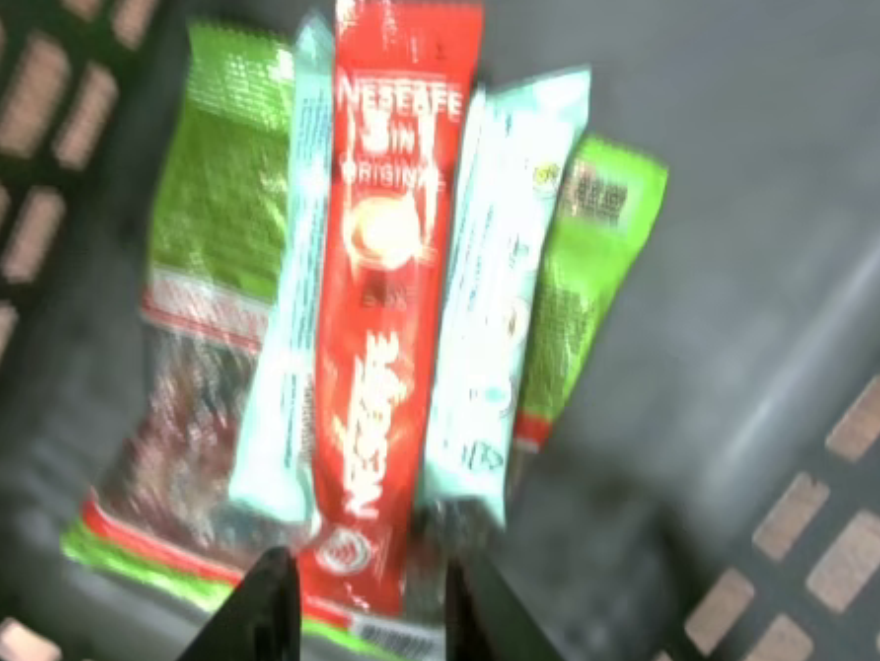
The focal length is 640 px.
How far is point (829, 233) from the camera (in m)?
0.191
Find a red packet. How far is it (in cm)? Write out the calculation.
Pixel: (407, 44)
Edges: (322, 302), (438, 310)
Apparent size = √((438 - 322)² + (310 - 302)²) = 116 px
Real size ≈ 2.9 cm
Depth = focal length · real size / apparent size = 640 · 2.9 / 116 = 16.0 cm
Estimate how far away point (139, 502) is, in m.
0.183
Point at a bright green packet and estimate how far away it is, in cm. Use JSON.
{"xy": [614, 182], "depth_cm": 18.4}
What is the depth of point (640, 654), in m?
0.206
